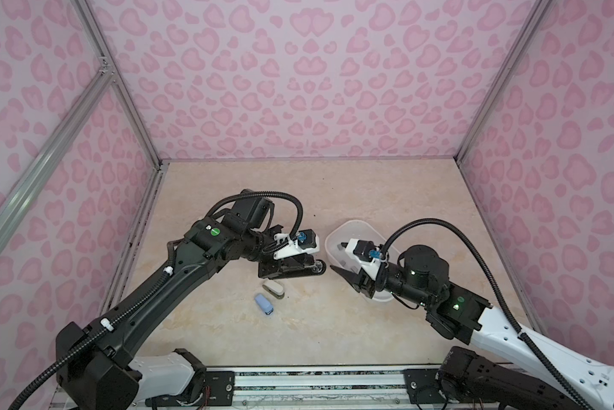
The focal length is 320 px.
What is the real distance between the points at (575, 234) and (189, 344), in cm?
100.4
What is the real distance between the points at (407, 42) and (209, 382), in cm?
104.8
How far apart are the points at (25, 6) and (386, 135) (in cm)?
107.2
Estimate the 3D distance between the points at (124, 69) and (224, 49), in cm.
32.1
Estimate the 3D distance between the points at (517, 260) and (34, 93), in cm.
136.3
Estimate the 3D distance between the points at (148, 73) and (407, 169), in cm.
95.6
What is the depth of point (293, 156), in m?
1.260
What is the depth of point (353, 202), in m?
1.105
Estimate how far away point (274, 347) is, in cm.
81.3
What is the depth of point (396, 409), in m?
0.722
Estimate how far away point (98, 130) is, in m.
0.939
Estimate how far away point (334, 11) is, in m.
0.870
